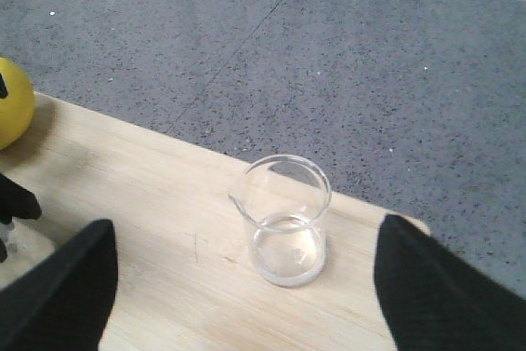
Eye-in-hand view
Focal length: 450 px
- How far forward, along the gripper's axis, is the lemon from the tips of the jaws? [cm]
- 21.2cm.
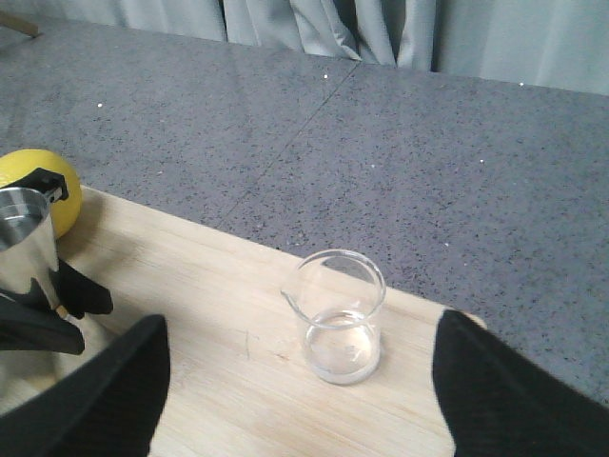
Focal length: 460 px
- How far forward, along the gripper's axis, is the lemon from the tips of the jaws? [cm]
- 22.8cm.
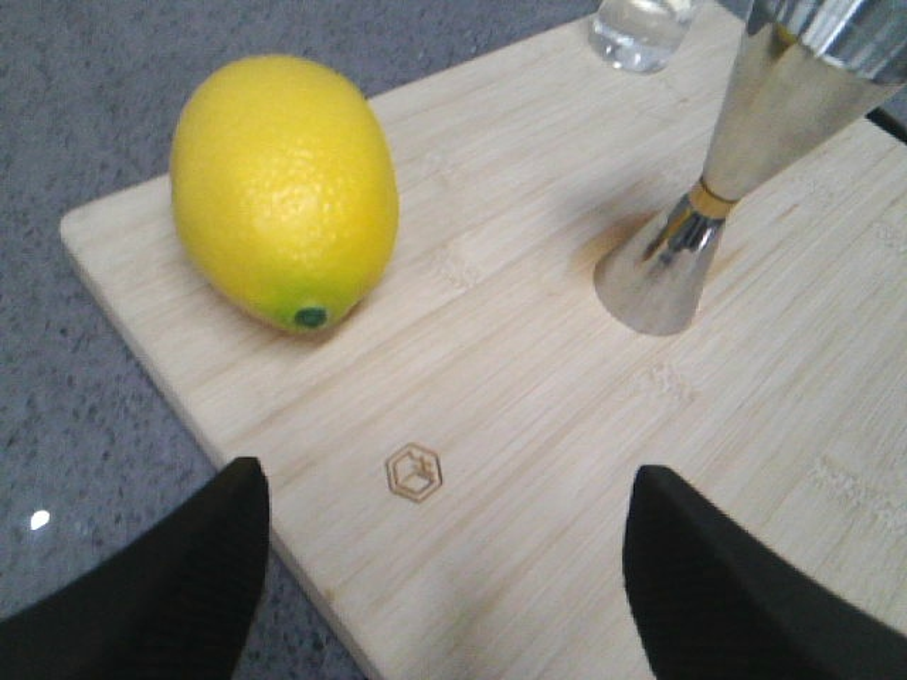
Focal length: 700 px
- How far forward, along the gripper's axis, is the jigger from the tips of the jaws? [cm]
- 8.1cm.
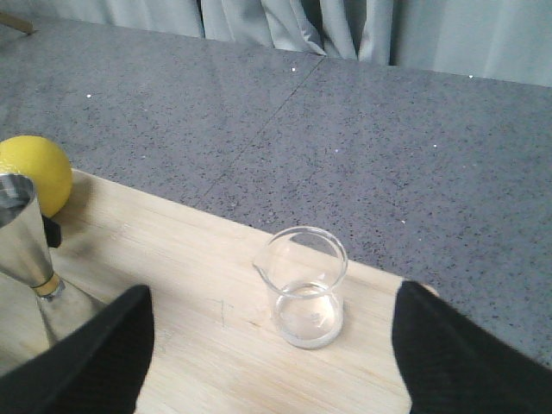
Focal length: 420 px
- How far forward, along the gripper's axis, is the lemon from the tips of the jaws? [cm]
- 22.4cm.
